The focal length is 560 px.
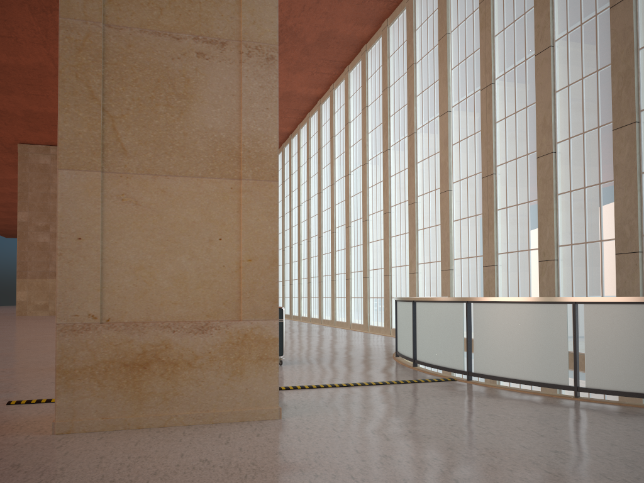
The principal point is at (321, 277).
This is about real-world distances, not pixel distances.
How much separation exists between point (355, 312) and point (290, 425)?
28.6 m

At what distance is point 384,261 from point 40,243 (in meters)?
40.8

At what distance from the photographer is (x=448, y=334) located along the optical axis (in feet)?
40.4

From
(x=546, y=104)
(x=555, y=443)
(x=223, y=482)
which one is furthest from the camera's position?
(x=546, y=104)

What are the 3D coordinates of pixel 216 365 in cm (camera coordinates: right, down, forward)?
(-152, 125, 796)

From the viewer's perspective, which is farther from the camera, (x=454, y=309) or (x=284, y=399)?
(x=454, y=309)

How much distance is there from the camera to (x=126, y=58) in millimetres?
7781

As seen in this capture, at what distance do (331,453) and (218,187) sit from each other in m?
4.07

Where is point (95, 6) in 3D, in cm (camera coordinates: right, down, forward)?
(-312, -374, 766)

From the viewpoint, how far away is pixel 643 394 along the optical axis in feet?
29.4

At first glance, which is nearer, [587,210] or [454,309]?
[454,309]

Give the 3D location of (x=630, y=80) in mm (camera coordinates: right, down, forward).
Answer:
(8383, -5376, 15125)

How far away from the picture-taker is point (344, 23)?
31.7 m

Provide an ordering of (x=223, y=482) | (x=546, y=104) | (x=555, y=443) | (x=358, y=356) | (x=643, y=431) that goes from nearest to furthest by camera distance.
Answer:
1. (x=223, y=482)
2. (x=555, y=443)
3. (x=643, y=431)
4. (x=358, y=356)
5. (x=546, y=104)

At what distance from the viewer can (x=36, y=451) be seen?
6.54m

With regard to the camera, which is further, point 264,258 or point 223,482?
point 264,258

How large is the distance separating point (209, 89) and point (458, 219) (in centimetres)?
1758

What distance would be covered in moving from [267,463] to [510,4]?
20352 millimetres

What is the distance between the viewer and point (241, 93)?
823 cm

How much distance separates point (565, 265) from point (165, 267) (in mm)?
13997

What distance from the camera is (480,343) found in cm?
1137

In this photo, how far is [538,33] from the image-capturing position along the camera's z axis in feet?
61.6

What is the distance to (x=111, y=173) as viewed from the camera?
768cm
